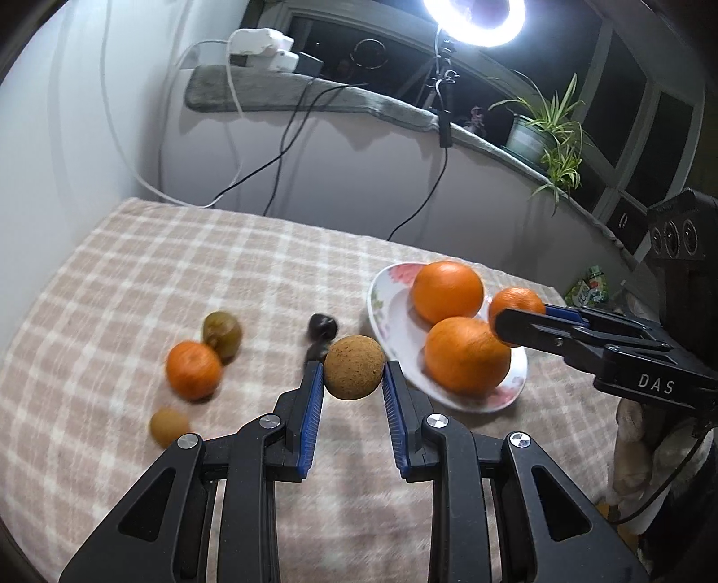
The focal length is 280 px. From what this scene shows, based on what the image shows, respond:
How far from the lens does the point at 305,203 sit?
490 millimetres

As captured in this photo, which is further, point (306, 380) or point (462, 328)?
point (462, 328)

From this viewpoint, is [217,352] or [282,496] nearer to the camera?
[282,496]

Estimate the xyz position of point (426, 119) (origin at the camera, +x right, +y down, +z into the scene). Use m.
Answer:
(0.122, -0.304, 0.387)

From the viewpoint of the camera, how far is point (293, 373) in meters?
0.198

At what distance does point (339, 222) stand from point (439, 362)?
0.393m

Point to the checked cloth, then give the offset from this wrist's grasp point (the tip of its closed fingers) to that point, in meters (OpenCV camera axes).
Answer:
(180, 269), offset (-0.169, -0.063, 0.100)

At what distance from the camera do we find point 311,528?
0.117m

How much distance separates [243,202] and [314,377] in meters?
0.461

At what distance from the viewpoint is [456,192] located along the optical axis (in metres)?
0.498

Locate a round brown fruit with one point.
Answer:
[355,368]

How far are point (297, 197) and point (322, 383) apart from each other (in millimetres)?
438

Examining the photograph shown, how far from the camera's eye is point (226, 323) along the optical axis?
0.181 m

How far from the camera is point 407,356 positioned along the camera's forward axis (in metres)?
0.230

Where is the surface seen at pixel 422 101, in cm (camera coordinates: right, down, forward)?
(13.0, -37.1, 41.2)

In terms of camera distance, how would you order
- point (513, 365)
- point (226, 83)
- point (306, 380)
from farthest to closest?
point (226, 83) → point (513, 365) → point (306, 380)

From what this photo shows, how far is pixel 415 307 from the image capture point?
267mm

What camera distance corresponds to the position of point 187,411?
146mm

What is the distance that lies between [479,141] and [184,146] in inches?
21.14
